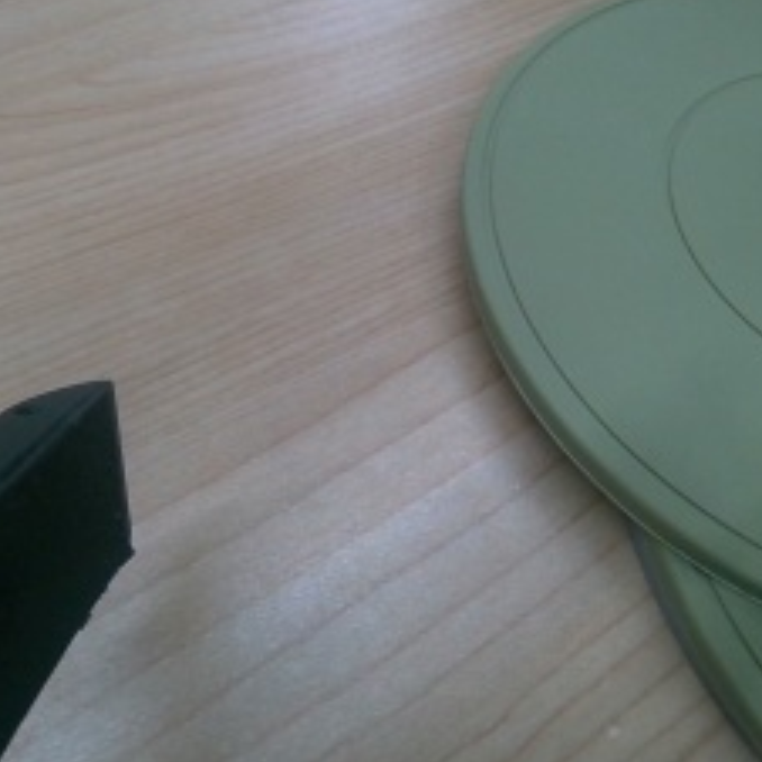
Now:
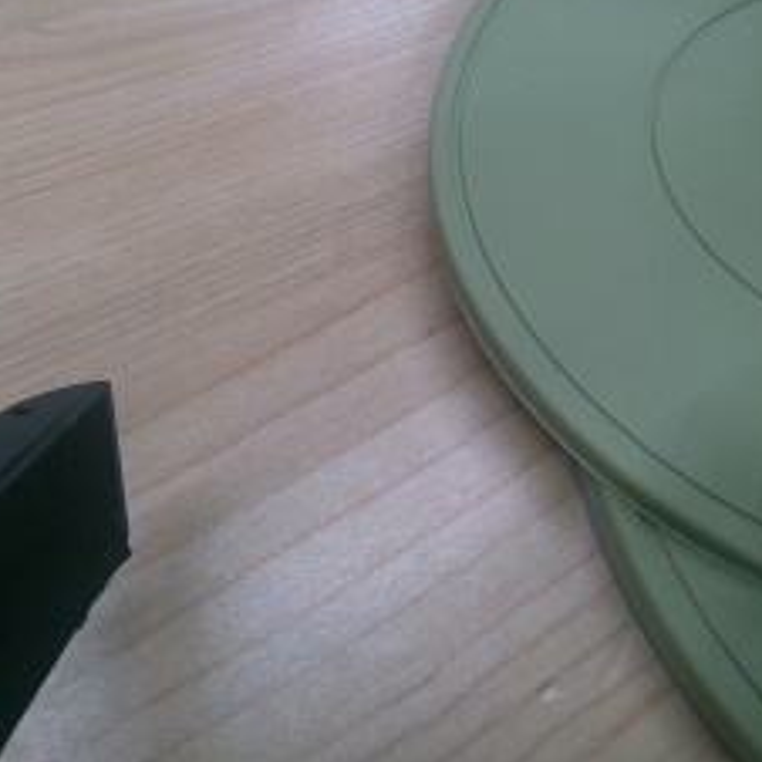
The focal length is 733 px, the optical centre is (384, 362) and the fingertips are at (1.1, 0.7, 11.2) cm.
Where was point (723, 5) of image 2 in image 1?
[731, 75]
